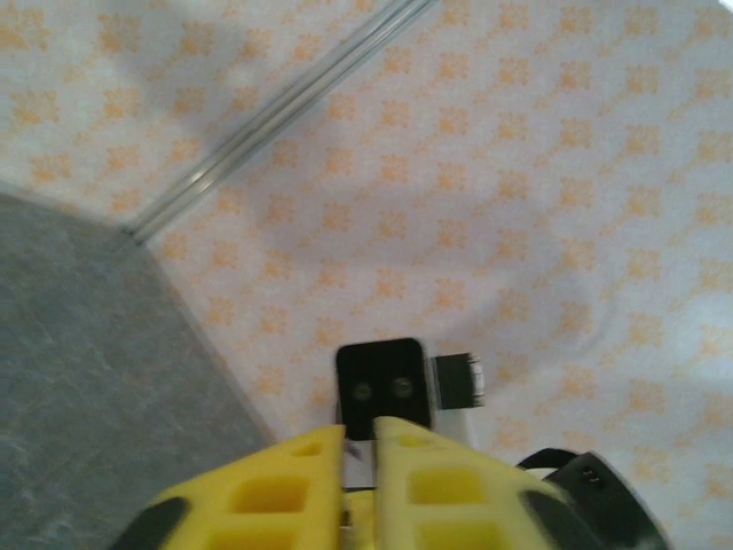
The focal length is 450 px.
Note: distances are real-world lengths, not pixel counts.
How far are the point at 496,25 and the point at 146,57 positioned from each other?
0.538 meters

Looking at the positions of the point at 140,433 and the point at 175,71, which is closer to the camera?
the point at 140,433

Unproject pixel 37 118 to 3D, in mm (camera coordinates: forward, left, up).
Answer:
(506, 367, 179)

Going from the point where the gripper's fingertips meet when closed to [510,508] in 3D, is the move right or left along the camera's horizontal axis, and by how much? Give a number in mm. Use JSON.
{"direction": "right", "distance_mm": 19}

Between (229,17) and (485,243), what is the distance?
469mm

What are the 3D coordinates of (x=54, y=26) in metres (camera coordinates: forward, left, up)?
(0.443, 0.304, 0.247)

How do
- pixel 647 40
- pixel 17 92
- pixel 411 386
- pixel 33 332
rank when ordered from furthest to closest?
pixel 647 40 > pixel 17 92 > pixel 33 332 > pixel 411 386

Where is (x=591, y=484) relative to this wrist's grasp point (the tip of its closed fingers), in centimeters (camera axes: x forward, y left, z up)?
(12.2, -11.0, -6.6)

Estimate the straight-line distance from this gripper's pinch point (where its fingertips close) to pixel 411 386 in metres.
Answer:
0.095

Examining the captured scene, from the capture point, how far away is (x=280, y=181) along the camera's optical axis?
0.759 meters

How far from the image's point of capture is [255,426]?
25.56 inches

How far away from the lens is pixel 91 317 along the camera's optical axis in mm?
496

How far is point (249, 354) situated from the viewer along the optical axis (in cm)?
73.3

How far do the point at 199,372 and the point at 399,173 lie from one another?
0.426 m

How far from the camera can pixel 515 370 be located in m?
0.662

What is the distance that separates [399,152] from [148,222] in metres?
0.435

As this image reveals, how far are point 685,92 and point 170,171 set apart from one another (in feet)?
2.625

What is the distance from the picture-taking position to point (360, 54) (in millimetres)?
744

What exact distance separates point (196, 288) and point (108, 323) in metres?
0.249

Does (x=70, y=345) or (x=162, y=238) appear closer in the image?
(x=70, y=345)

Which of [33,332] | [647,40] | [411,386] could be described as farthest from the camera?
[647,40]

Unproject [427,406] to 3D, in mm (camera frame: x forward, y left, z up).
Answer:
(182, -27, -53)

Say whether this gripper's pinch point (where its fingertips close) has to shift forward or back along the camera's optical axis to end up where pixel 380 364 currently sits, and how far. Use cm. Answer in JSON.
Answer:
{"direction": "forward", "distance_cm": 9.7}

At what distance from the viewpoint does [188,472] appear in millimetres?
459

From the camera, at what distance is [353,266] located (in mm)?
722

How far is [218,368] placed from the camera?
0.672 metres

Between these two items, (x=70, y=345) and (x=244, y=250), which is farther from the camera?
(x=244, y=250)
